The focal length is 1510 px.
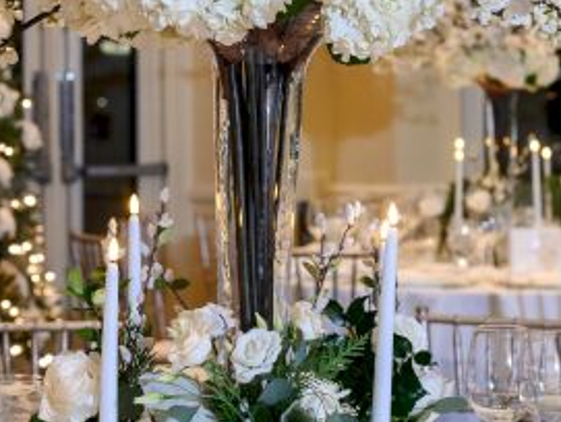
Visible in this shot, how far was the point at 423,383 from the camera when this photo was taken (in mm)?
1835

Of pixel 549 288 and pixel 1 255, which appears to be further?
pixel 1 255

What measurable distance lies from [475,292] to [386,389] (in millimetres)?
3245

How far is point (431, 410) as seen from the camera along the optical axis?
71.8 inches

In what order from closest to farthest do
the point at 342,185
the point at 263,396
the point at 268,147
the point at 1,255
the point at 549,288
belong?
the point at 263,396, the point at 268,147, the point at 549,288, the point at 1,255, the point at 342,185

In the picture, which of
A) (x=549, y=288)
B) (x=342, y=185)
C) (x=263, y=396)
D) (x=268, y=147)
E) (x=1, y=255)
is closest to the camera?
(x=263, y=396)

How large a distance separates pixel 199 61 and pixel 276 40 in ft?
22.7

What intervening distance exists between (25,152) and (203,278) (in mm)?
1259

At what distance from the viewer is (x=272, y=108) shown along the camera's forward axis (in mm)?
2057

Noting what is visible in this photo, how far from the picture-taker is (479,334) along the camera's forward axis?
2.21 metres

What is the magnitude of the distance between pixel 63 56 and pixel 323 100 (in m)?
1.49

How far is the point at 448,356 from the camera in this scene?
175 inches

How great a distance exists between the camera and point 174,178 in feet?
29.3

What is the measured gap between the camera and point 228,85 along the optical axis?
6.77 ft

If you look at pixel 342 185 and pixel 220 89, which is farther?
pixel 342 185

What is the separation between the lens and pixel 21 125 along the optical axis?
6738 millimetres

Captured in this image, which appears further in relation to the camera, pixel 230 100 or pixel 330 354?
pixel 230 100

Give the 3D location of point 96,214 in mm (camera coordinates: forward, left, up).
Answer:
(8605, 1052, -18)

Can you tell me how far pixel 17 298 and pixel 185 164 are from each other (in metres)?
2.53

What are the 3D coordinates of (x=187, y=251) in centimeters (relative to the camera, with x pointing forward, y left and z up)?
(862, 53, -23)

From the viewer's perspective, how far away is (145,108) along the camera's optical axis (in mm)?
8891

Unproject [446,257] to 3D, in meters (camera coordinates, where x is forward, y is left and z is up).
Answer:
(5.60, -0.61, -0.17)

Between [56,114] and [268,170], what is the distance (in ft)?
21.1
